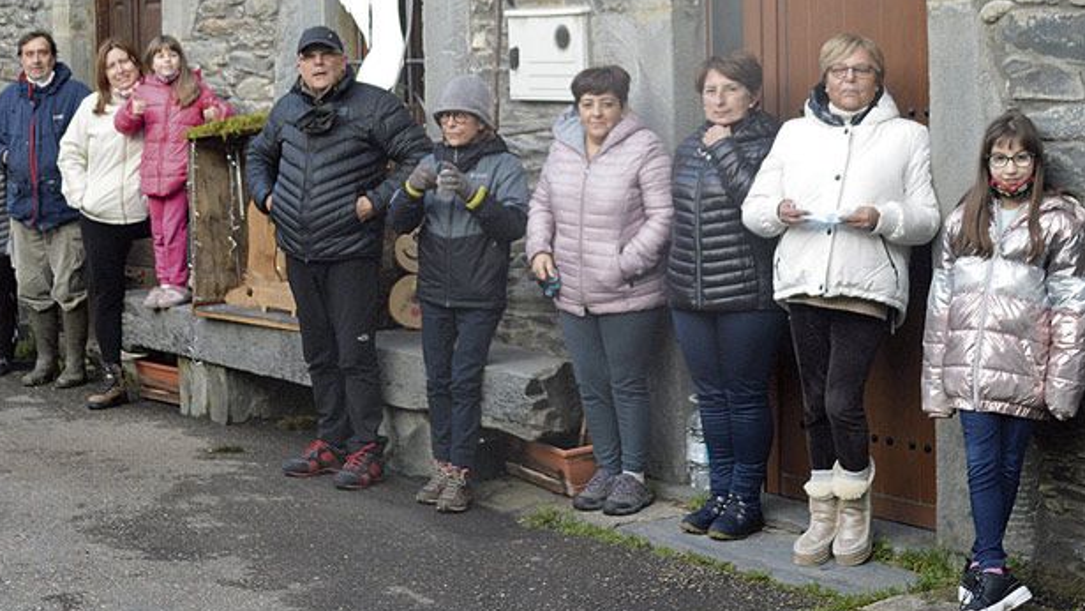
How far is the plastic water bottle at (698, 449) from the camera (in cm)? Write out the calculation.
Opposite edges: (695, 407), (704, 492)
Real size ≈ 30.4 cm
Size in the image = √((704 - 695)² + (492 - 407)²) = 85 px
Focal length ≈ 1960 px
Depth = focal length · real size / size in the image = 1960 · 30.4 / 85 = 701.0 cm
